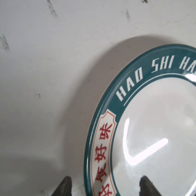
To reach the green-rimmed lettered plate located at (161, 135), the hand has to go right.
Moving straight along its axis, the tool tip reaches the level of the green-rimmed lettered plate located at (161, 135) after 1.8 inches.
